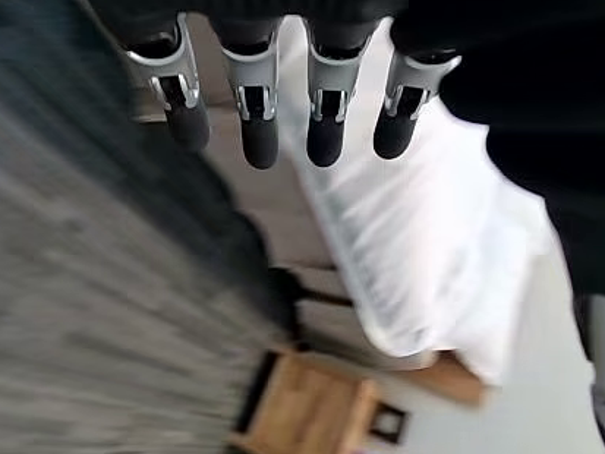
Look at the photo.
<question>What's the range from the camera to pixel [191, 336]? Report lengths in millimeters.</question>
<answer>Estimated at 1280 mm.</answer>
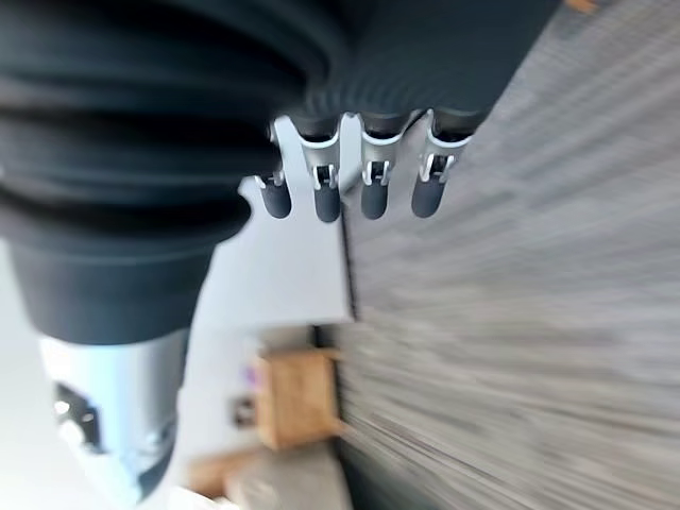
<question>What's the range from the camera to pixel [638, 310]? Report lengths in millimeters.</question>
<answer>Estimated at 581 mm.</answer>
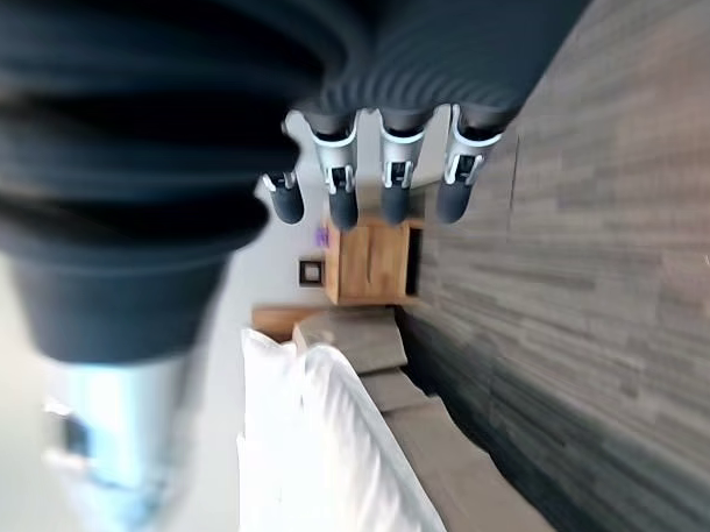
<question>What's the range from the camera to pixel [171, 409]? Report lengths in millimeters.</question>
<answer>Estimated at 109 mm.</answer>
